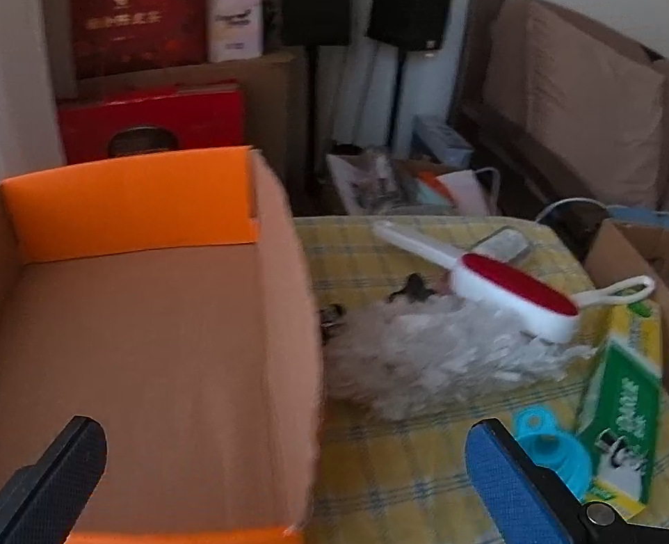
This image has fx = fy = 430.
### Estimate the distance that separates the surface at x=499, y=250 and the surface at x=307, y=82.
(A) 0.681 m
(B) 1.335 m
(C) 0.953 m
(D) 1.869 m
A

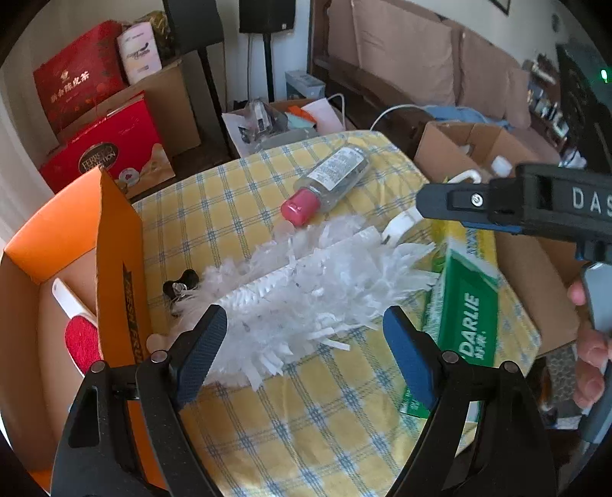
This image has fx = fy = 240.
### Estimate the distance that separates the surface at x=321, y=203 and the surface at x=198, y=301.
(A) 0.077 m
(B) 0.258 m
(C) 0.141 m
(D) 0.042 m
C

